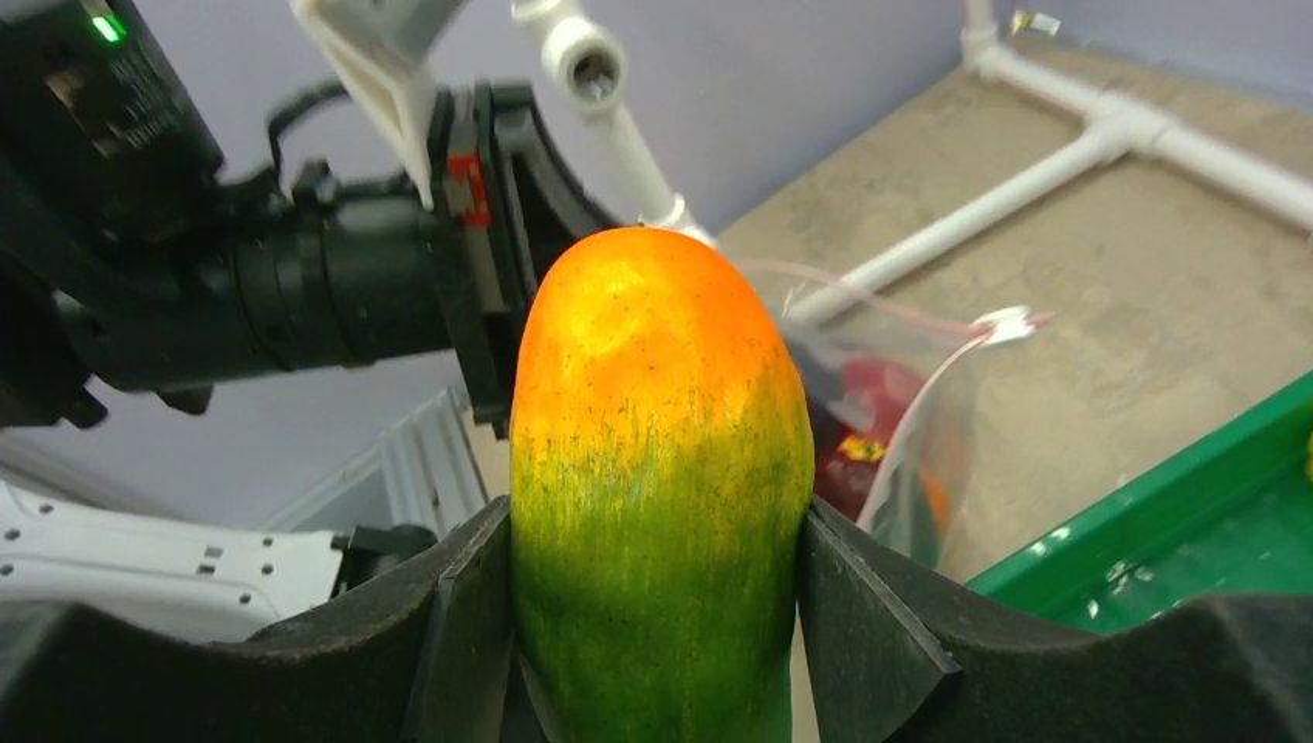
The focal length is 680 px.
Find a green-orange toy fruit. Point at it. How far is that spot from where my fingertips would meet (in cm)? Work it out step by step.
Where the fingertips would meet: pixel (660, 500), depth ≈ 14.8 cm
Green-orange toy fruit: pixel (663, 465), depth ≈ 10.3 cm
Forward = object depth − fingertip depth = 10.3 − 14.8 = -4.5 cm
Right of the fingertips ≈ 0.1 cm
Down from the fingertips ≈ -1.3 cm
Straight-line distance = √(forward² + right² + down²) = √((-4.5)² + 0.1² + (-1.3)²) = 4.7 cm
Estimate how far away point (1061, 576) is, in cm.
35.3
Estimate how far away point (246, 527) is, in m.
0.72
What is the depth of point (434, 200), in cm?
17.8
